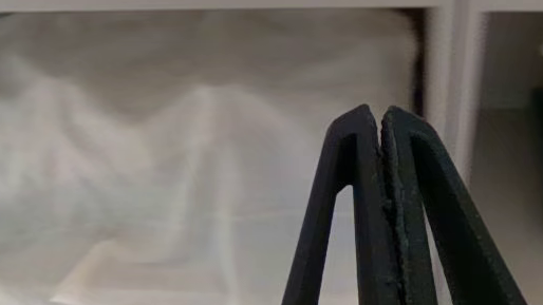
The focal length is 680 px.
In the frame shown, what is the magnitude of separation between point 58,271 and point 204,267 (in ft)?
0.623

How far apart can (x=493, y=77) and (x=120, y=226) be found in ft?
1.754

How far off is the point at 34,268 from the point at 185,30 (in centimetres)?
34.9

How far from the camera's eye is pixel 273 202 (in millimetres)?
779

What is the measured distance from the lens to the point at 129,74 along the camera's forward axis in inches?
31.28

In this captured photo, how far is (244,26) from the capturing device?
2.653 feet

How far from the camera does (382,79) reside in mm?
769

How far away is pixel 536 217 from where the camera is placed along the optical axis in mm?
837

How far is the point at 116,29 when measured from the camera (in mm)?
842

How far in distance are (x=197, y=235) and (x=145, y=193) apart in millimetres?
77

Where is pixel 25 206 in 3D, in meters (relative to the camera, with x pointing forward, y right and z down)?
(0.869, -0.297, 0.066)

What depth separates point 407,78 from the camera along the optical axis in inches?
30.61

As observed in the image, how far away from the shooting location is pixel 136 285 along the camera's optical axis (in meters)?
0.838

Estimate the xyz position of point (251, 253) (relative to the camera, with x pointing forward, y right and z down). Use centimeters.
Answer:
(79.5, -2.0, 11.6)

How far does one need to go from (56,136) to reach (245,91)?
0.758ft

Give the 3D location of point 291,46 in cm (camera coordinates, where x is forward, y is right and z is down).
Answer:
(78.5, 2.4, -11.9)

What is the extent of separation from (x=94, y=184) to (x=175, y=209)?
10.4 cm

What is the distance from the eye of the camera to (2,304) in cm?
87.7
